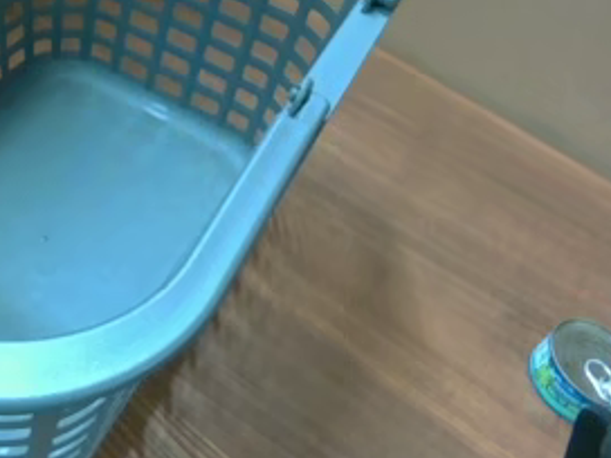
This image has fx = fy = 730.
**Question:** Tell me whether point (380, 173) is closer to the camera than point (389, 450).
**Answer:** no

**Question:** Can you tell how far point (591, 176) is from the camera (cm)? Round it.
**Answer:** 79 centimetres

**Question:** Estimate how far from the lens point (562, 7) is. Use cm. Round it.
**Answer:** 73 centimetres

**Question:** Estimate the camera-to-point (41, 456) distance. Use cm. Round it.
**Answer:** 29 centimetres

